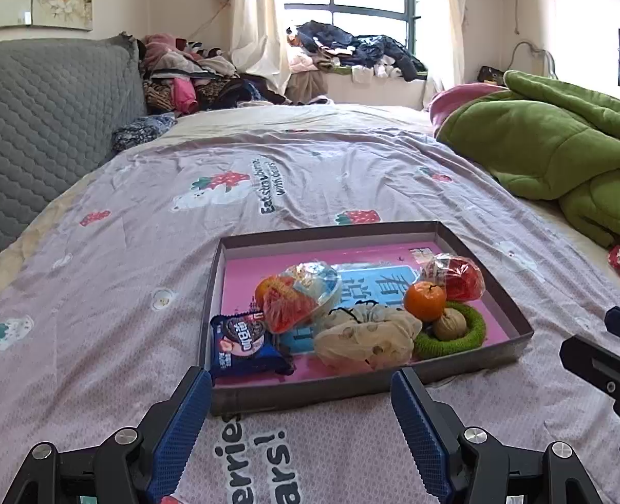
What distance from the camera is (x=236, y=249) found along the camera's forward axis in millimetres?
399

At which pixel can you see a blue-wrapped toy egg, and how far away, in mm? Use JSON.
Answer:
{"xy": [304, 291], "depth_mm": 253}

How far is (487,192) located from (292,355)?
1.785 feet

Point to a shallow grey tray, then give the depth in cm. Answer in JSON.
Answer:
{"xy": [309, 391], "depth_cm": 21.6}

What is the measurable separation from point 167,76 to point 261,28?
960 millimetres

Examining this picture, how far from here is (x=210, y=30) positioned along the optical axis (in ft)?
6.714

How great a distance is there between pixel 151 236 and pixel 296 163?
0.357 m

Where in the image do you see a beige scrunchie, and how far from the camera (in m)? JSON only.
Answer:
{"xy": [363, 337], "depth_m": 0.221}

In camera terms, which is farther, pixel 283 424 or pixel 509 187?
pixel 509 187

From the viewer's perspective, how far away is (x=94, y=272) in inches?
14.66

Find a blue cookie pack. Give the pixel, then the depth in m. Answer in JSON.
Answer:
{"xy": [241, 342], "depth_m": 0.251}

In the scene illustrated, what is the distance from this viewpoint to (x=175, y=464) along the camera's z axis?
6.7cm

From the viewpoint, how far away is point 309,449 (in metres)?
0.193

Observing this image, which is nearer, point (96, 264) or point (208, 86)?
point (96, 264)

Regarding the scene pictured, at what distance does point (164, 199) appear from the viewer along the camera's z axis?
1.820 feet

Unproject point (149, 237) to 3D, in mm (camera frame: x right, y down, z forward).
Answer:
(-246, -28, 446)

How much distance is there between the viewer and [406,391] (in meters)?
0.097

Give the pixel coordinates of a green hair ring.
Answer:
(457, 344)

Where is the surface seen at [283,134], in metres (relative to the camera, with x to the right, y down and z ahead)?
(-0.076, -0.343, 0.876)

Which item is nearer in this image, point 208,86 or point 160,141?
point 160,141

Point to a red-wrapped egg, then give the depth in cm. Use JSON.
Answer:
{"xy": [456, 278], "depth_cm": 28.6}

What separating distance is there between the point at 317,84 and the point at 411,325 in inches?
107.63

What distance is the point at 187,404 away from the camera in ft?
0.279
